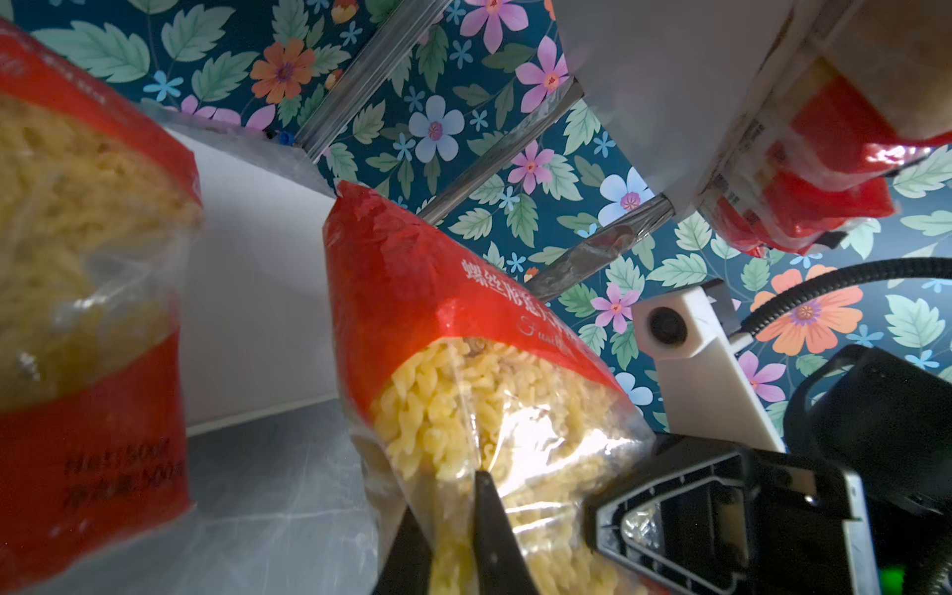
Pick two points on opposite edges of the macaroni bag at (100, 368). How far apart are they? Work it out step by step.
Physical size ≈ 18.0 cm
Opposite edges: (100, 83), (100, 546)
Size in the image = 546 − 83 = 463 px
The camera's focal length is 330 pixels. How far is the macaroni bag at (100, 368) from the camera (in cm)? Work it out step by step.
Depth = focal length × physical size ÷ size in the image = 330 × 18.0 ÷ 463 = 12.8 cm
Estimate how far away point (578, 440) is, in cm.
12.5
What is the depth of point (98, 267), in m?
0.116
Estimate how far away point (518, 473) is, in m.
0.105
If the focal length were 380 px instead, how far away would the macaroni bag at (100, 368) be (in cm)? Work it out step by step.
Depth = focal length × physical size ÷ size in the image = 380 × 18.0 ÷ 463 = 14.8 cm
